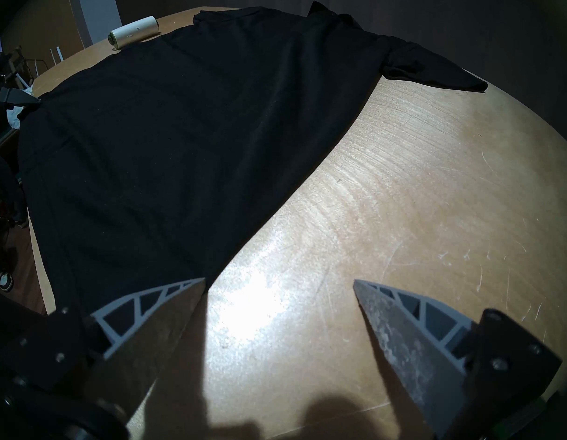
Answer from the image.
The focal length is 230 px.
the spot at pixel (214, 431) camera range ... 8.6 centimeters
camera depth of the spot at pixel (294, 318) ... 11.5 centimeters
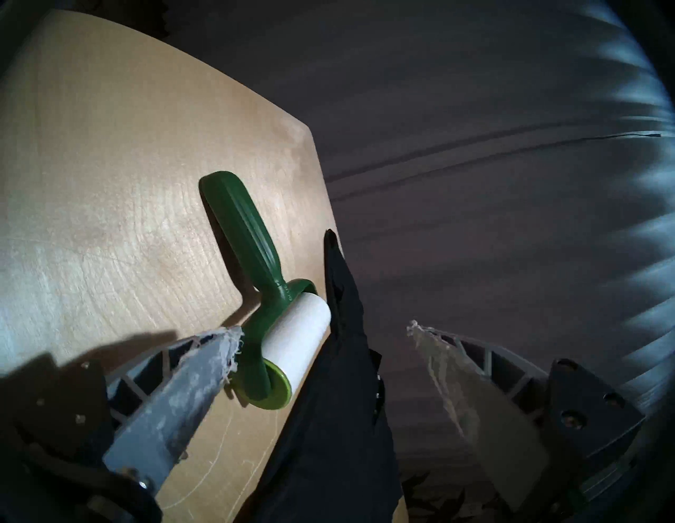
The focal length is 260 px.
the spot at pixel (280, 8) camera range ... 85.1 centimeters
camera depth of the spot at pixel (442, 446) ... 125.0 centimeters
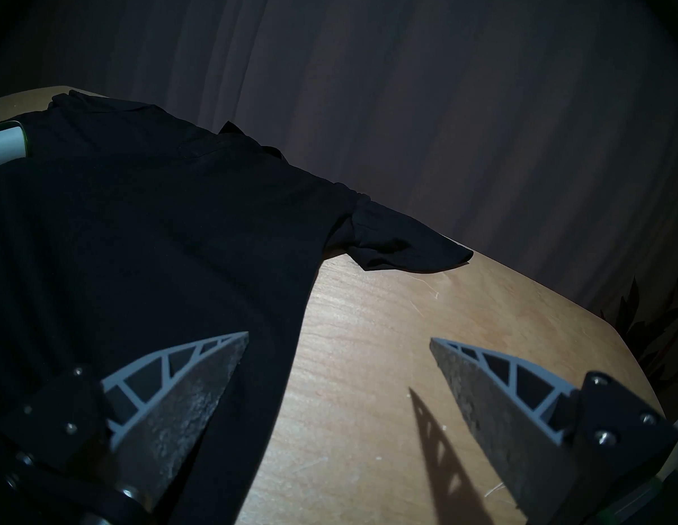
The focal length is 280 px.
the spot at pixel (186, 80) camera range ... 94.3 centimeters
camera depth of the spot at pixel (600, 288) ... 81.9 centimeters
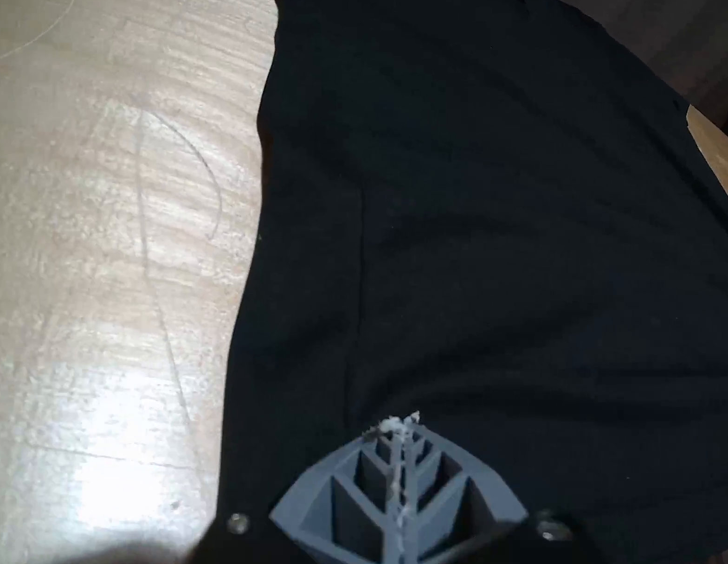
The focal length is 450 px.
the spot at pixel (236, 537) camera range ... 7.5 centimeters
camera depth of the spot at pixel (320, 80) ... 18.4 centimeters
